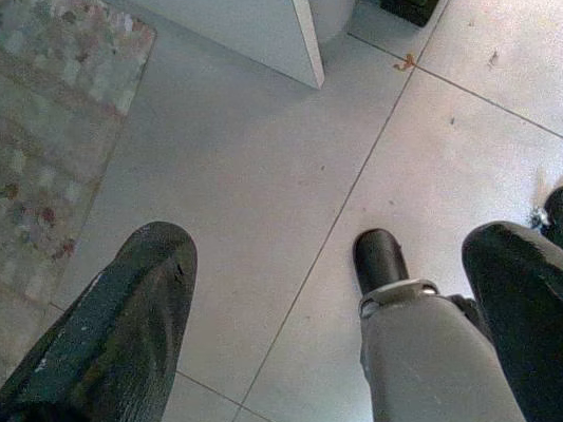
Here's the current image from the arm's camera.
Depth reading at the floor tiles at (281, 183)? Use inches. 24.6 in.
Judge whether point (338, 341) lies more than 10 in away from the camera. Yes.
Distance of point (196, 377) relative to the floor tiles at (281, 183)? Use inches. 13.3 in.
